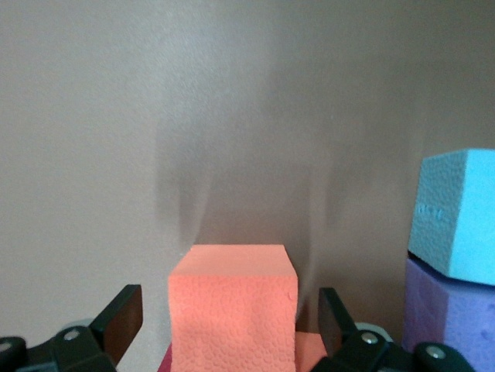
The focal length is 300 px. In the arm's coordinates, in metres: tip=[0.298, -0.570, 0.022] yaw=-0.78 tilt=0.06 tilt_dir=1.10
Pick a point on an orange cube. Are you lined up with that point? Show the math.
Orange cube: pixel (232, 306)
Spot straight below the gripper: (231, 302)
Offset right in the image: about 0.004 m
Offset up in the image: about 0.012 m
Image right, in the arm's axes = (cos(yaw), sin(yaw)) = (cos(-0.78), sin(-0.78)) = (0.711, -0.703)
Image up, in the arm's axes = (-sin(yaw), cos(yaw)) = (0.703, 0.711)
Move = offset right * image right + offset up * image up = 0.004 * (0.711, -0.703) + 0.012 * (0.703, 0.711) = (0.011, 0.006) m
Target = tip + move = (0.298, -0.570) + (0.011, 0.006) = (0.309, -0.564) m
Distance to move = sqrt(0.011^2 + 0.006^2) = 0.013 m
Lined up (within 0.02 m)? 0.013 < 0.02, so yes
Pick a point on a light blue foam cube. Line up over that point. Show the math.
Light blue foam cube: pixel (455, 213)
Spot straight below the gripper: (231, 302)
Offset right in the image: about 0.107 m
Offset up in the image: about 0.050 m
Image right, in the arm's axes = (cos(yaw), sin(yaw)) = (cos(-0.78), sin(-0.78)) = (0.711, -0.703)
Image up, in the arm's axes = (-sin(yaw), cos(yaw)) = (0.703, 0.711)
Move = offset right * image right + offset up * image up = 0.107 * (0.711, -0.703) + 0.050 * (0.703, 0.711) = (0.111, -0.040) m
Target = tip + move = (0.298, -0.570) + (0.111, -0.040) = (0.409, -0.610) m
Distance to move = sqrt(0.111^2 + (-0.040)^2) = 0.118 m
Already lined up (within 0.02 m)? 0.118 >= 0.02, so no
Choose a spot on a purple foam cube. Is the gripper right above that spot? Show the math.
Purple foam cube: pixel (452, 311)
Spot straight below the gripper: (231, 302)
Offset right in the image: about 0.101 m
Offset up in the image: about 0.007 m, after correcting for the viewing angle (in raw pixels, the point is below the landing spot)
Image right, in the arm's axes = (cos(yaw), sin(yaw)) = (cos(-0.78), sin(-0.78)) = (0.711, -0.703)
Image up, in the arm's axes = (-sin(yaw), cos(yaw)) = (0.703, 0.711)
Move = offset right * image right + offset up * image up = 0.101 * (0.711, -0.703) + 0.007 * (0.703, 0.711) = (0.077, -0.066) m
Target = tip + move = (0.298, -0.570) + (0.077, -0.066) = (0.375, -0.636) m
Distance to move = sqrt(0.077^2 + (-0.066)^2) = 0.101 m
Lined up (within 0.02 m)? 0.101 >= 0.02, so no
